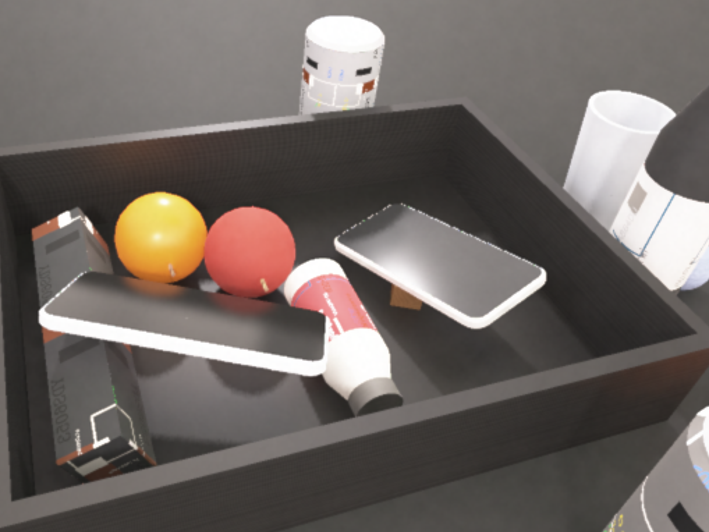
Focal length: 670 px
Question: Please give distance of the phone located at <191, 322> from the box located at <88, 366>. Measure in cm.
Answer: 6.4

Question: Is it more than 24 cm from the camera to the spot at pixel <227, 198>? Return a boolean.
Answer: True

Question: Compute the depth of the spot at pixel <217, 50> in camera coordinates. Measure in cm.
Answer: 79.5

